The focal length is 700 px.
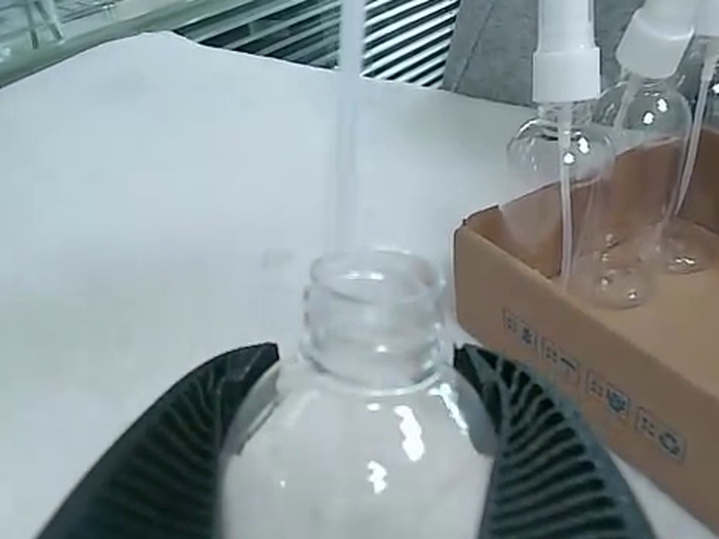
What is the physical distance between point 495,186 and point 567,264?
0.138 m

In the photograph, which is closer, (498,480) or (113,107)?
(498,480)

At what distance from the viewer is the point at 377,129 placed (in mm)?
521

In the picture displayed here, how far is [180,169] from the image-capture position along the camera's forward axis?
486 mm

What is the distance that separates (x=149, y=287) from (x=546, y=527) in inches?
12.41

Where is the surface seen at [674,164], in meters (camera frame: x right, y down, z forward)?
(0.142, -0.047, 0.314)

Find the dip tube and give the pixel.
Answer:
(352, 73)

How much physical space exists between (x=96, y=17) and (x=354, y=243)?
577 millimetres

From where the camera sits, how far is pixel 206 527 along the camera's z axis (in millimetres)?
91

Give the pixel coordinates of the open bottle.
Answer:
[363,443]

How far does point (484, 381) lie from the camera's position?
0.113 m

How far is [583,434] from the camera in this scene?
0.101m

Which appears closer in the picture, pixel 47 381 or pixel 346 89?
pixel 47 381

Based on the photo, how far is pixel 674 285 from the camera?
1.101 ft

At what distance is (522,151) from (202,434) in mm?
202

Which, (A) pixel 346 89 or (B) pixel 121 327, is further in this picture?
(A) pixel 346 89

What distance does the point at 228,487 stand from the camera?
10.5 cm

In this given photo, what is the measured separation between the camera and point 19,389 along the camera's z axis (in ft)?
1.022

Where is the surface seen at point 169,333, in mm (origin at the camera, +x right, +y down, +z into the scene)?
(-91, 31, 337)
